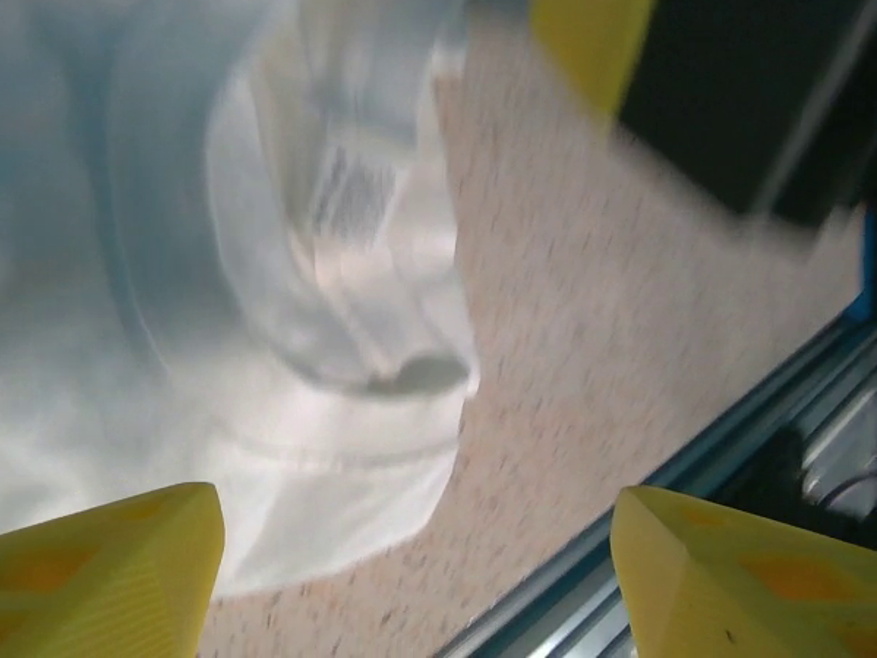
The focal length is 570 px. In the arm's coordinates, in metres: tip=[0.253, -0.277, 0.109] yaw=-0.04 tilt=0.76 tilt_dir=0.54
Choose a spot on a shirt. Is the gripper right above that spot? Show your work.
Shirt: at (306, 263)
Going straight down, the gripper lands at: (218, 401)
Offset right in the image: about 0.029 m
Offset up in the image: about 0.040 m
Image right, in the arm's axes = (cos(yaw), sin(yaw)) = (cos(-0.04), sin(-0.04)) = (0.999, -0.040)
Image up, in the arm's axes = (-sin(yaw), cos(yaw)) = (0.040, 0.999)
Move = offset right * image right + offset up * image up = 0.029 * (0.999, -0.040) + 0.040 * (0.040, 0.999) = (0.031, 0.039) m
Target = tip + move = (0.253, -0.277) + (0.031, 0.039) = (0.284, -0.238) m
Distance to move = sqrt(0.031^2 + 0.039^2) = 0.050 m
Lined up (within 0.02 m)? 0.050 >= 0.02, so no
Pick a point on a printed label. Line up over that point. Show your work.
Printed label: at (349, 189)
Going straight down, the gripper lands at: (218, 401)
Offset right in the image: about 0.045 m
Offset up in the image: about 0.064 m
Image right, in the arm's axes = (cos(yaw), sin(yaw)) = (cos(-0.04), sin(-0.04)) = (0.999, -0.040)
Image up, in the arm's axes = (-sin(yaw), cos(yaw)) = (0.040, 0.999)
Move = offset right * image right + offset up * image up = 0.045 * (0.999, -0.040) + 0.064 * (0.040, 0.999) = (0.048, 0.062) m
Target = tip + move = (0.253, -0.277) + (0.048, 0.062) = (0.301, -0.215) m
Distance to move = sqrt(0.048^2 + 0.062^2) = 0.078 m
Already lined up (within 0.02 m)? 0.078 >= 0.02, so no
